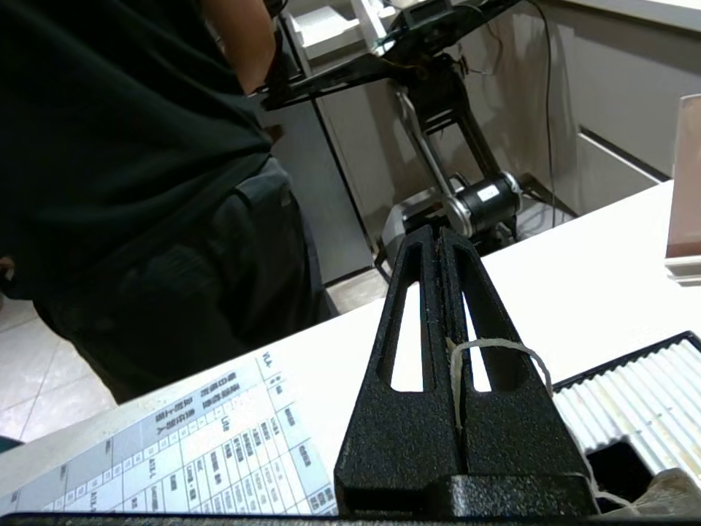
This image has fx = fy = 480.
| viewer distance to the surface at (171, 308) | 576 millimeters |
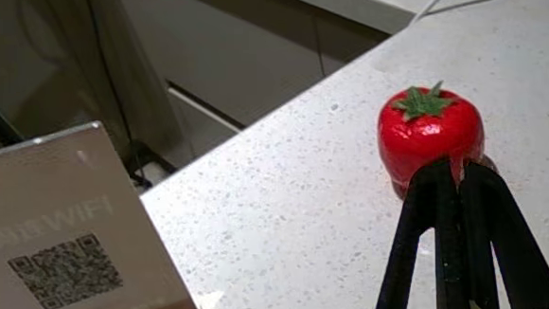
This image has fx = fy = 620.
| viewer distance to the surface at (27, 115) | 1701 millimeters |
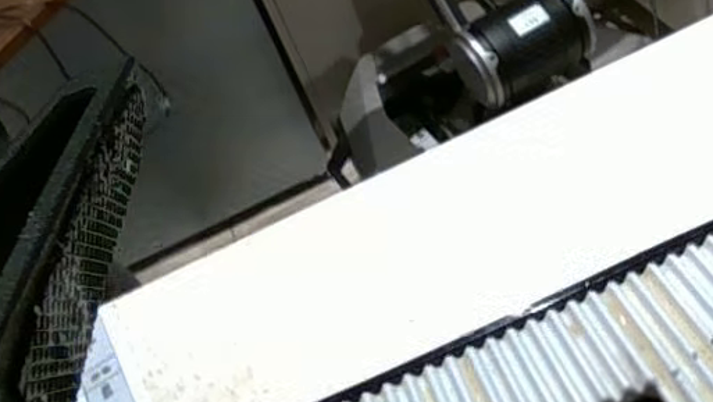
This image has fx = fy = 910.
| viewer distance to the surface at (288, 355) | 413 millimeters |
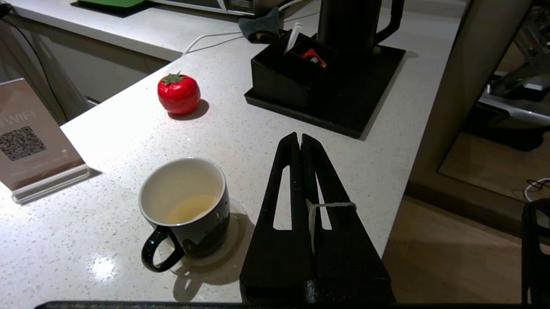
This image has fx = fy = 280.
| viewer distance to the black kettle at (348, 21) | 564 millimeters |
